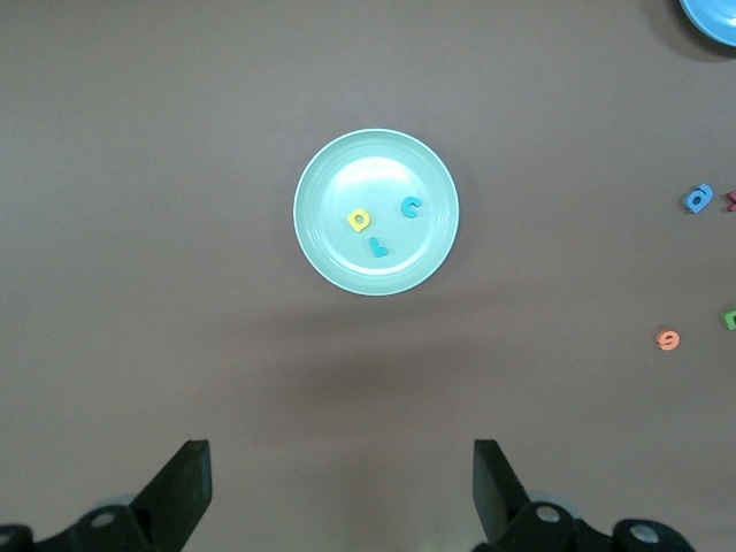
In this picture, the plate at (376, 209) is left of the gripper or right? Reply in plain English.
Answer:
Relative to the end effector, the plate at (376, 209) falls on the right.
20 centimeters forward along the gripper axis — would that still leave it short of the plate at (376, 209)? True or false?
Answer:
true
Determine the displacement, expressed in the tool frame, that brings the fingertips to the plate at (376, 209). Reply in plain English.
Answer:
Measured from the fingertips in the gripper's own frame, the plate at (376, 209) lies 1.6 centimeters to the right, 11.6 centimeters up and 39.9 centimeters forward.
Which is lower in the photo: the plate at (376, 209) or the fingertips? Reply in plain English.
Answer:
In the photo, the fingertips appear lower than the plate at (376, 209).
